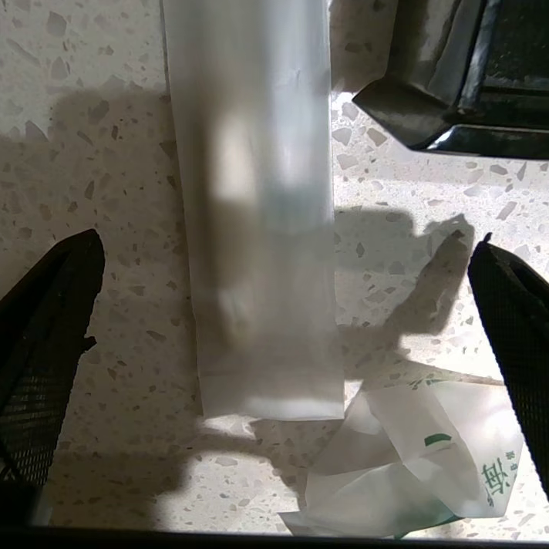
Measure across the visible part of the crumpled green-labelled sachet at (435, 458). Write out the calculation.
Actual size ≈ 5.8 cm
Opposite edges: (319, 454), (519, 462)
Size in the image = √((519 - 319)² + (462 - 454)²) = 200 px
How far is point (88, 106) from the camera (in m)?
0.116
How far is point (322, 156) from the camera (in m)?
0.123
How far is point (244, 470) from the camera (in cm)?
17.0
